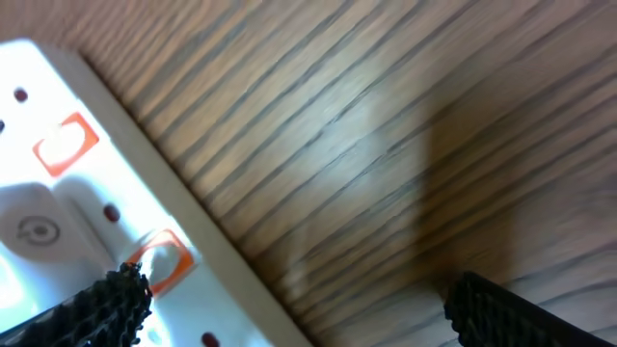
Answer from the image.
The scene depth at pixel 339,27 is 100mm.
Pixel 306,37 appears at a camera distance of 104mm.
From where the picture was taken, pixel 446,143 is about 96mm away.
